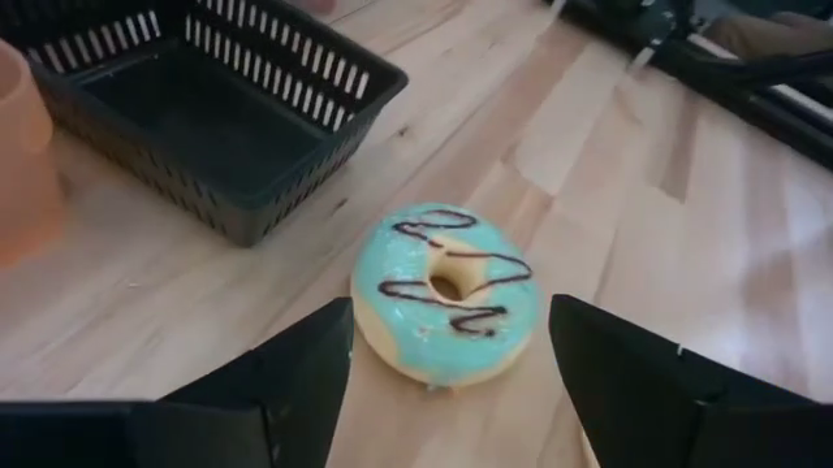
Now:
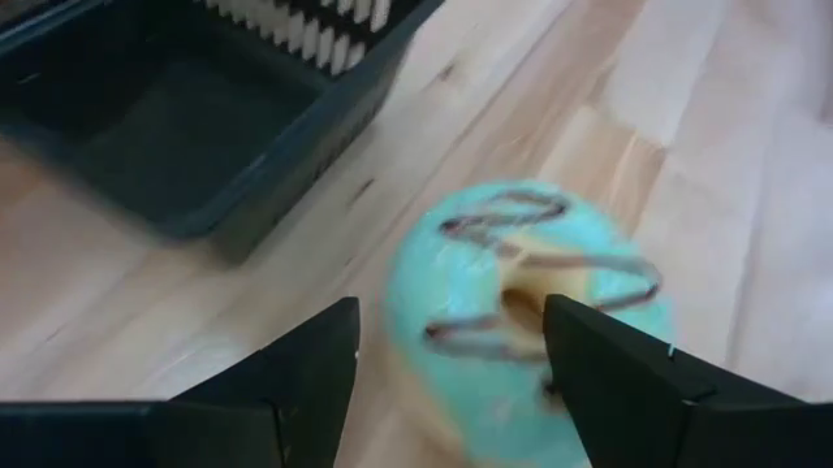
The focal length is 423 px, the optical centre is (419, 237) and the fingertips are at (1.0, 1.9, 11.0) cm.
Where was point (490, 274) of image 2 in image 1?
[423, 256]
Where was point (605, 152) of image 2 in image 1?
[511, 195]
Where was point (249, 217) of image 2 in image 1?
[270, 211]
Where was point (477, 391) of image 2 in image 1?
[410, 322]
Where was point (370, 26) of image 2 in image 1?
[351, 97]
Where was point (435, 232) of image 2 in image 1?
[389, 229]
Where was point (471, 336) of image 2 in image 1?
[408, 290]
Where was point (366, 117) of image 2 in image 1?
[343, 157]
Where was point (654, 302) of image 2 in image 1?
[529, 281]
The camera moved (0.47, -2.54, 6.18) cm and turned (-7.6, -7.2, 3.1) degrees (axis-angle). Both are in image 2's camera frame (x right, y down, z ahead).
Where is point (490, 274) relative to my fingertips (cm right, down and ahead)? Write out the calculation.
Same point in image 1: (423, 256)
Lens distortion: small
Corrected for the turn = (423, 256) rotated by (7.6, 7.2, -3.1) degrees = (476, 198)
Parallax in y = 198 - 274 = -76 px
Pixels from centre = 198 - 237 = -39 px
Depth = (focal length × move down - pixels from centre × move ahead) / parallax = (423 × (-2.54) - (-39) × 6.18) / (-76) = (-1074.42 - (-241.02)) / (-76) = -833.4 / (-76) = 11.0 cm
Right of the camera = (x - centre x) × depth / focal length = (490 - 419) × 11.0 / 423 = 1.8 cm
Down from the camera = (y - centre y) × depth / focal length = (274 - 237) × 11.0 / 423 = 1.0 cm
From the fingertips = (right, down, depth) - fingertips = (1.8, 1.0, 11.0) - (1.0, 1.9, 11.0) = (0.8, -0.9, 0.0) cm
Between the fingers? yes
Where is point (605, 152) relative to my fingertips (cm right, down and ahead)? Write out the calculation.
Same point in image 1: (511, 195)
Lens distortion: small
Corrected for the turn = (511, 195) rotated by (7.6, 7.2, -3.1) degrees = (567, 128)
Parallax in x = 567 - 605 = -38 px
Pixels from centre = 567 - 419 = 148 px
Depth = (focal length × move right - pixels from centre × move ahead) / parallax = (423 × 0.47 - 148 × 6.18) / (-38) = (198.81 - 914.64) / (-38) = -715.83 / (-38) = 18.8 cm
Right of the camera = (x - centre x) × depth / focal length = (605 - 419) × 18.8 / 423 = 8.3 cm
Down from the camera = (y - centre y) × depth / focal length = (152 - 237) × 18.8 / 423 = -3.8 cm
From the fingertips = (right, down, depth) - fingertips = (8.3, -3.8, 18.8) - (1.0, 1.9, 11.0) = (7.3, -5.7, 7.8) cm
Between the fingers? no
